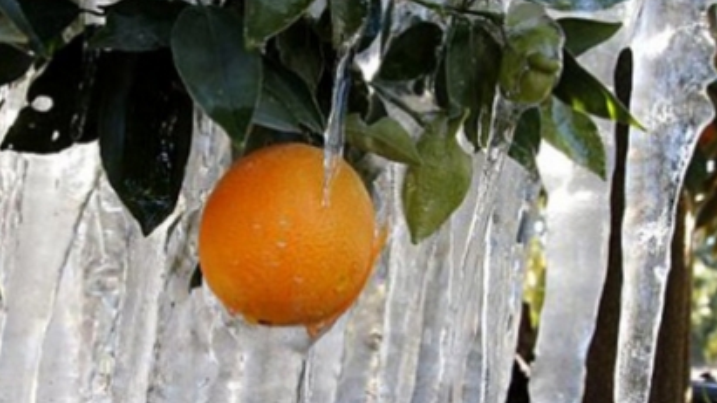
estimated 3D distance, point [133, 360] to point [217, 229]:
0.16 metres.
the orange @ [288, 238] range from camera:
0.67 metres.
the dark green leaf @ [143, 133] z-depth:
0.68 metres.
